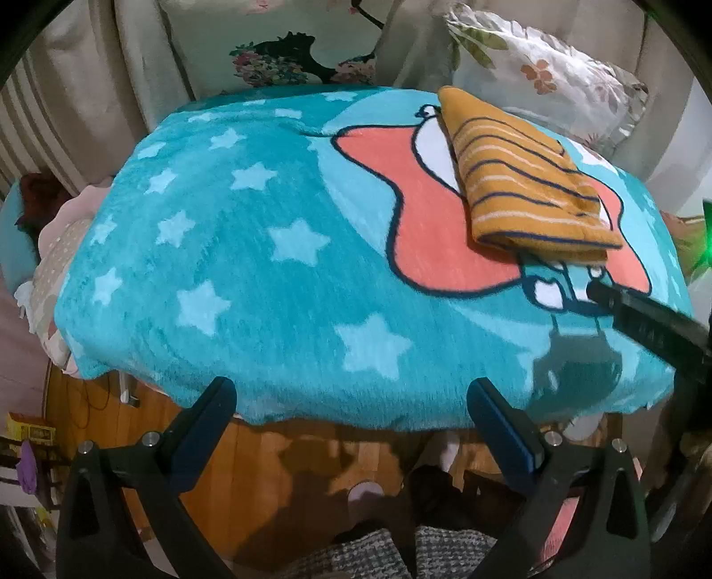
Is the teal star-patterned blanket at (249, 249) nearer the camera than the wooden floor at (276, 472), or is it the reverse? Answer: teal star-patterned blanket
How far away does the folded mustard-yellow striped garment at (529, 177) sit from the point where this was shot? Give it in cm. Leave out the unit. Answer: 22.8
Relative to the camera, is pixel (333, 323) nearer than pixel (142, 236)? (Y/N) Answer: Y
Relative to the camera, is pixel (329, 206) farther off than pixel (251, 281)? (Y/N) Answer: Y
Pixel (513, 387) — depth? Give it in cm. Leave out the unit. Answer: 18.8
